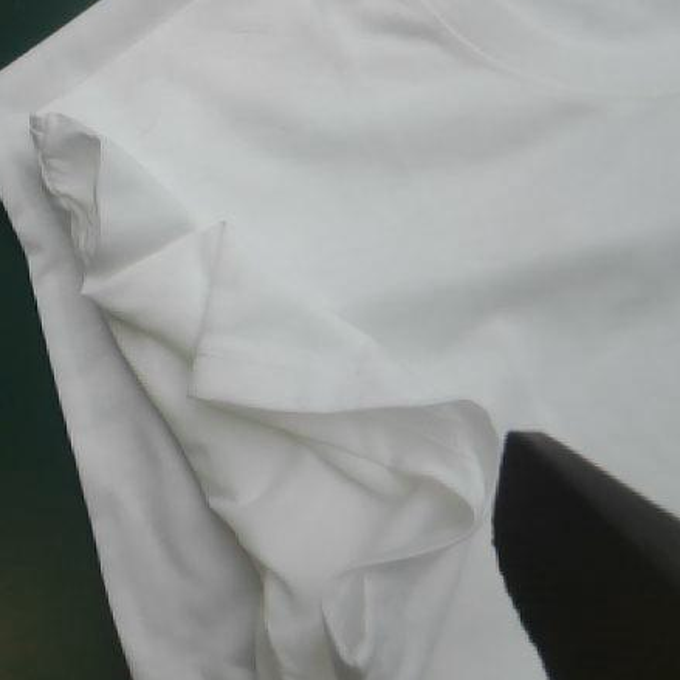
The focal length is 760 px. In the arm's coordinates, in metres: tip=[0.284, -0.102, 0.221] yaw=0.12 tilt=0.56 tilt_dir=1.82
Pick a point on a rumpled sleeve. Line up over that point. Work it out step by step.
Rumpled sleeve: pixel (251, 353)
Spot straight below the gripper: (270, 458)
Error right in the image ≈ -0.005 m
Error up in the image ≈ 0.034 m
Image right, in the arm's axes = (cos(yaw), sin(yaw)) = (cos(0.12), sin(0.12)) = (0.993, 0.120)
Image up, in the arm's axes = (-sin(yaw), cos(yaw)) = (-0.120, 0.993)
Move = error right * image right + error up * image up = -0.005 * (0.993, 0.120) + 0.034 * (-0.120, 0.993) = (-0.009, 0.033) m
New position = tip + move = (0.284, -0.102) + (-0.009, 0.033) = (0.275, -0.069) m
Length of the move = sqrt((-0.009)^2 + 0.033^2) = 0.034 m
Lined up to begin with (within 0.02 m)? 0.034 >= 0.02, so no
